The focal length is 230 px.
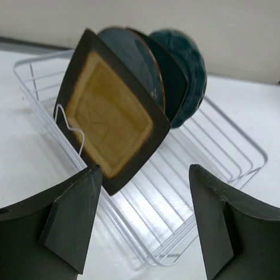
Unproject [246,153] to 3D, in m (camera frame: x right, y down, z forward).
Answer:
(0.278, 0.036, 0.579)

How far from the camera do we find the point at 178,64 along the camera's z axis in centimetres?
34.7

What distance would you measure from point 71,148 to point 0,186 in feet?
0.44

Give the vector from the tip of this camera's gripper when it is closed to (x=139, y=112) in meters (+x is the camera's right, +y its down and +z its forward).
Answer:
(-0.004, -0.054, 0.154)

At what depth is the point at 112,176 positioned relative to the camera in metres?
0.36

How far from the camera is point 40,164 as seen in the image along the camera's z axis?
41.5cm

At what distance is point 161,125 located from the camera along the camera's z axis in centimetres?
28.6

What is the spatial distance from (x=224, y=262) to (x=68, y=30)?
655mm

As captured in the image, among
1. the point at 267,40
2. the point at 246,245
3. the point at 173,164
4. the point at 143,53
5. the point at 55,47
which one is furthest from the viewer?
the point at 267,40

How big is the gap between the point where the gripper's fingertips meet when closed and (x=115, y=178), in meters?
0.21

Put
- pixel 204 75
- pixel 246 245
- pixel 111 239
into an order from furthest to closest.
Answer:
pixel 204 75 → pixel 111 239 → pixel 246 245

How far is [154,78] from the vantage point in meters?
0.33

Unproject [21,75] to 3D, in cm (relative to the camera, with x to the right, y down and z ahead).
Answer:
(-26.5, -14.4, 52.8)

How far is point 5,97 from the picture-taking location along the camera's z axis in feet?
1.58

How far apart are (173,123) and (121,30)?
19.2cm

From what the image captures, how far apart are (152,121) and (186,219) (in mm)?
229

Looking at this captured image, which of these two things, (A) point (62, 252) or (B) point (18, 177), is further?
(B) point (18, 177)

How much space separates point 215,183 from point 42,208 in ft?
0.24

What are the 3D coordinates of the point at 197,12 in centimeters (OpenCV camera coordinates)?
(15.9, -35.2, 62.2)

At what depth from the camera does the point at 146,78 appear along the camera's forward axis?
13.56 inches

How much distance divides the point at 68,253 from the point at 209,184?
0.219ft

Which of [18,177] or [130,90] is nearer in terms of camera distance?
[130,90]

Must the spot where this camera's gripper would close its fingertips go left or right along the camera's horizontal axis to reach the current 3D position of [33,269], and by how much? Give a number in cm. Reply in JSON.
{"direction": "left", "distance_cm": 3.6}

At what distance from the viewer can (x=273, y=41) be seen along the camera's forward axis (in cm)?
74.1

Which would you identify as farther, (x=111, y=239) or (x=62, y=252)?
(x=111, y=239)

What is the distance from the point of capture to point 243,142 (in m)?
0.60

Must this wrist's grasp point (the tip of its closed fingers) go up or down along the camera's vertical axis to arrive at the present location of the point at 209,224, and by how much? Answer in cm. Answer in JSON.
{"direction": "down", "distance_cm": 1.8}
